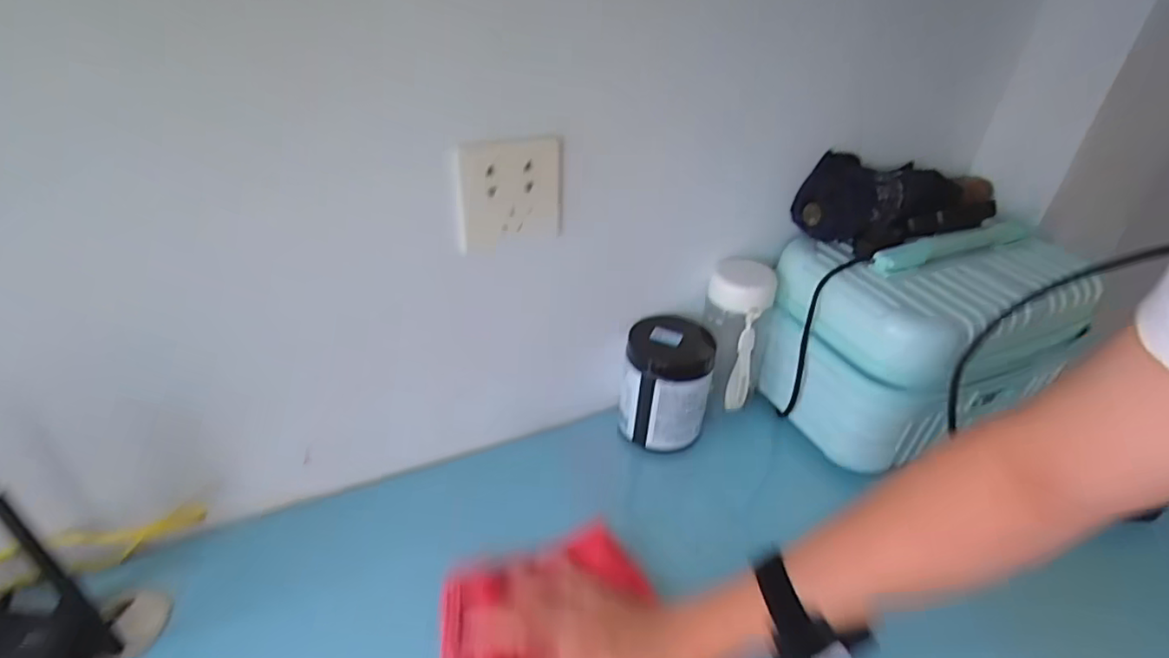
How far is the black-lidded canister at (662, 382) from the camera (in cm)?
62.4
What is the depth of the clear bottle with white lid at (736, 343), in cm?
62.9
